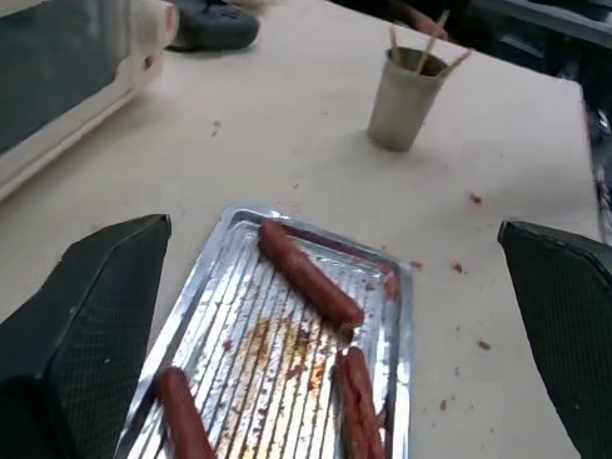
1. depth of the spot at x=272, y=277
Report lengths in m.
0.315
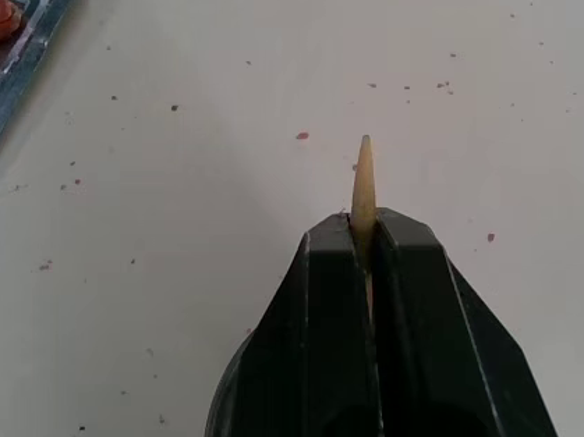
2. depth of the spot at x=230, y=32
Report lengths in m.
0.229
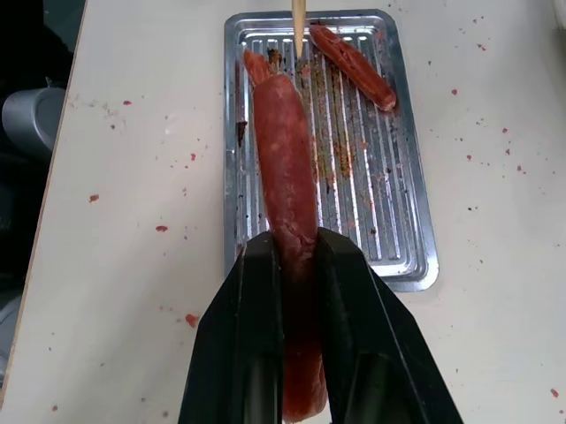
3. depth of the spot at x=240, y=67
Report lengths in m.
0.269
